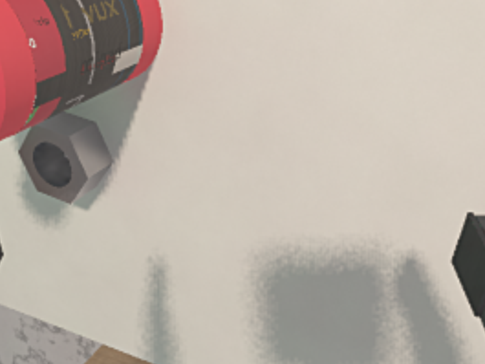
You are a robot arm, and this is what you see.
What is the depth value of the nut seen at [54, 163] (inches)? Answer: ~11.3 inches
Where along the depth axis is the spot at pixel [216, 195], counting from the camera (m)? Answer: ~0.261 metres
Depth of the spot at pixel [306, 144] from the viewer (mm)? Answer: ~229 millimetres
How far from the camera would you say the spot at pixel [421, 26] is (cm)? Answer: ~18.9 centimetres
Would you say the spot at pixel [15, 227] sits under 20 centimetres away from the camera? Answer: No
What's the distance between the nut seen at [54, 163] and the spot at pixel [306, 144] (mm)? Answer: ~138 millimetres
